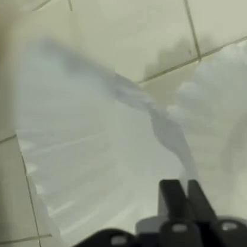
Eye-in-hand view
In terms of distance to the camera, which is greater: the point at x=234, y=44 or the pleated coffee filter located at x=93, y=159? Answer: point at x=234, y=44
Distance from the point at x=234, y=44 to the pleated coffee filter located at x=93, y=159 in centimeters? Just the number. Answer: 15.6
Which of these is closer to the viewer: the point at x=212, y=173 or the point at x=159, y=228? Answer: point at x=159, y=228
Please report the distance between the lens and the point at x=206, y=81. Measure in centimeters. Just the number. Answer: 30.3
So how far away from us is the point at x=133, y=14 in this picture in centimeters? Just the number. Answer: 37.6
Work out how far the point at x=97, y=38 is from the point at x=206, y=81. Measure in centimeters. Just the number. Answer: 13.5
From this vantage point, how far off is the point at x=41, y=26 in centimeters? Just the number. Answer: 44.9
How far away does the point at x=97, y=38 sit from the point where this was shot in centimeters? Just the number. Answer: 40.1
